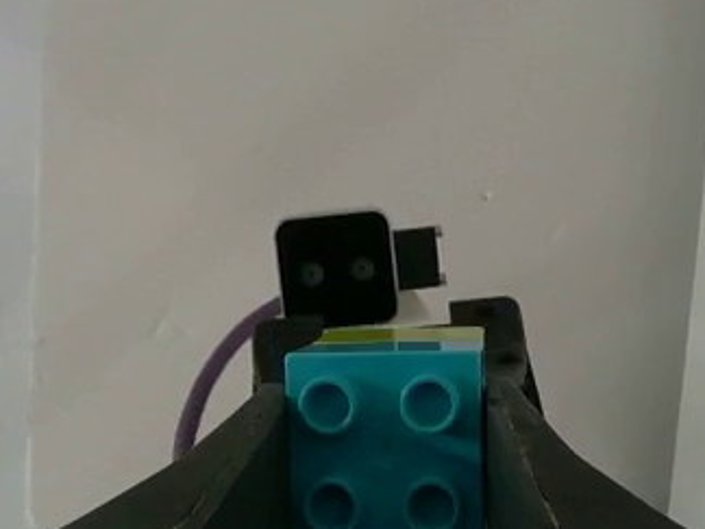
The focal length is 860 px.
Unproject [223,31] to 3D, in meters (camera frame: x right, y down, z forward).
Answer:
(-0.106, -0.193, 0.730)

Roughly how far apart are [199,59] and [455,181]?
0.237 metres

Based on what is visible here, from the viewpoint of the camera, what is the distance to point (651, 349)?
0.726 meters

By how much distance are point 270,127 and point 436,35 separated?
0.517 feet

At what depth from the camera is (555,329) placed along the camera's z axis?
0.732 meters

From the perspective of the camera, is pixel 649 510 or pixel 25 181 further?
pixel 25 181

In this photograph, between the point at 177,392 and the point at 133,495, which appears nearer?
the point at 133,495

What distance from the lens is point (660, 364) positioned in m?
0.727

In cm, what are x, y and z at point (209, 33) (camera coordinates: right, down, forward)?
(-11.7, -19.2, 73.1)

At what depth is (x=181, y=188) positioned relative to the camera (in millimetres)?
747

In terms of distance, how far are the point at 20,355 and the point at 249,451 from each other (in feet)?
2.303

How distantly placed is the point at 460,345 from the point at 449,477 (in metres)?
0.023

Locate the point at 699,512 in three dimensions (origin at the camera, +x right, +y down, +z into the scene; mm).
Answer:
(249, 178, 593)

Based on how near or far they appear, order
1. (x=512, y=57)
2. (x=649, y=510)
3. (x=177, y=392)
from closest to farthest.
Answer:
(x=649, y=510) → (x=512, y=57) → (x=177, y=392)

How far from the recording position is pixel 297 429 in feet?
0.440

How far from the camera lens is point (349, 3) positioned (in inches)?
28.28

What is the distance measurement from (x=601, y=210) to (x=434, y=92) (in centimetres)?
17.3

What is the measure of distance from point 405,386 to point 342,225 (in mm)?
186

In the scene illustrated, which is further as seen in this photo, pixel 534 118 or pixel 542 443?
pixel 534 118

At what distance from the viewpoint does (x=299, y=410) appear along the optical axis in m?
0.135

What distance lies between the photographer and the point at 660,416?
28.82 inches

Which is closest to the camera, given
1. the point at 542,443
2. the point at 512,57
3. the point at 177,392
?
the point at 542,443

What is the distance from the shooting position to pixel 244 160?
739 millimetres
